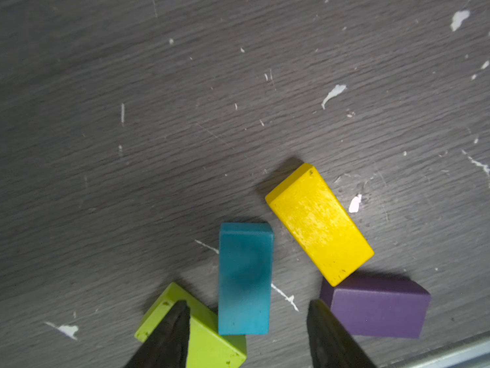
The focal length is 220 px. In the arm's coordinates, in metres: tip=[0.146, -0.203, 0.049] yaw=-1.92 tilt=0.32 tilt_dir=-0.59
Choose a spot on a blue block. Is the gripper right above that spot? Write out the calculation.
Blue block: pixel (246, 240)
Spot straight below the gripper: (240, 282)
Offset right in the image ≈ 0.003 m
Offset up in the image ≈ 0.023 m
Image right, in the arm's axes = (cos(yaw), sin(yaw)) = (cos(-1.92), sin(-1.92)) = (-0.342, -0.940)
Image up, in the arm's axes = (-sin(yaw), cos(yaw)) = (0.940, -0.342)
Move = offset right × image right + offset up × image up = 0.003 × (-0.342, -0.940) + 0.023 × (0.940, -0.342) = (0.021, -0.011) m
New position = tip + move = (0.146, -0.203) + (0.021, -0.011) = (0.167, -0.214) m
Length of the move = √(0.021² + (-0.011)²) = 0.024 m
Lined up (within 0.02 m)? 0.024 ≥ 0.02, so no
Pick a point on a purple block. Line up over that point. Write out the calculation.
Purple block: pixel (380, 307)
Spot straight below the gripper: (240, 282)
Offset right in the image ≈ 0.080 m
Offset up in the image ≈ -0.019 m
Image right, in the arm's axes = (cos(yaw), sin(yaw)) = (cos(-1.92), sin(-1.92)) = (-0.342, -0.940)
Image up, in the arm's axes = (-sin(yaw), cos(yaw)) = (0.940, -0.342)
Move = offset right × image right + offset up × image up = 0.080 × (-0.342, -0.940) + (-0.019) × (0.940, -0.342) = (-0.045, -0.069) m
New position = tip + move = (0.146, -0.203) + (-0.045, -0.069) = (0.101, -0.272) m
Length of the move = √((-0.045)² + (-0.069)²) = 0.082 m
Lined up to begin with (within 0.02 m)? 0.082 ≥ 0.02, so no
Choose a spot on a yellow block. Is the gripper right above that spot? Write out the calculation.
Yellow block: pixel (303, 202)
Spot straight below the gripper: (240, 282)
Offset right in the image ≈ 0.033 m
Offset up in the image ≈ 0.042 m
Image right, in the arm's axes = (cos(yaw), sin(yaw)) = (cos(-1.92), sin(-1.92)) = (-0.342, -0.940)
Image up, in the arm's axes = (-sin(yaw), cos(yaw)) = (0.940, -0.342)
Move = offset right × image right + offset up × image up = 0.033 × (-0.342, -0.940) + 0.042 × (0.940, -0.342) = (0.028, -0.045) m
New position = tip + move = (0.146, -0.203) + (0.028, -0.045) = (0.174, -0.248) m
Length of the move = √(0.028² + (-0.045)²) = 0.053 m
Lined up (within 0.02 m)? 0.053 ≥ 0.02, so no
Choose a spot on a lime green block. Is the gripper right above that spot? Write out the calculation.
Lime green block: pixel (217, 354)
Spot straight below the gripper: (240, 282)
Offset right in the image ≈ -0.013 m
Offset up in the image ≈ -0.042 m
Image right, in the arm's axes = (cos(yaw), sin(yaw)) = (cos(-1.92), sin(-1.92)) = (-0.342, -0.940)
Image up, in the arm's axes = (-sin(yaw), cos(yaw)) = (0.940, -0.342)
Move = offset right × image right + offset up × image up = -0.013 × (-0.342, -0.940) + (-0.042) × (0.940, -0.342) = (-0.035, 0.027) m
New position = tip + move = (0.146, -0.203) + (-0.035, 0.027) = (0.111, -0.176) m
Length of the move = √((-0.035)² + 0.027²) = 0.044 m
Lined up (within 0.02 m)? 0.044 ≥ 0.02, so no
